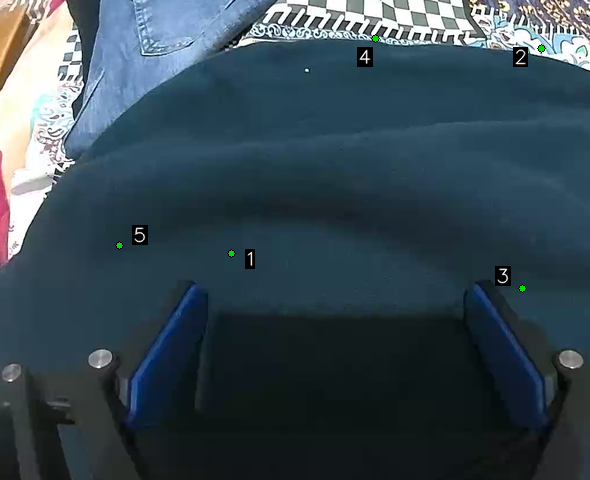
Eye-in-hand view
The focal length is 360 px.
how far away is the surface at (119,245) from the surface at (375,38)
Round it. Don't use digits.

twenty-two centimetres

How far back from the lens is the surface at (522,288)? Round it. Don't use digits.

eleven centimetres

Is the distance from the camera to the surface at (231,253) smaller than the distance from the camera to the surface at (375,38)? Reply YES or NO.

YES

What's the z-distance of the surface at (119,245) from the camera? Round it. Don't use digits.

thirteen centimetres

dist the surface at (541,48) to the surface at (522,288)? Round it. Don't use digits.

twenty-nine centimetres

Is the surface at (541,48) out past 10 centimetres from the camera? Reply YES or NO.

YES

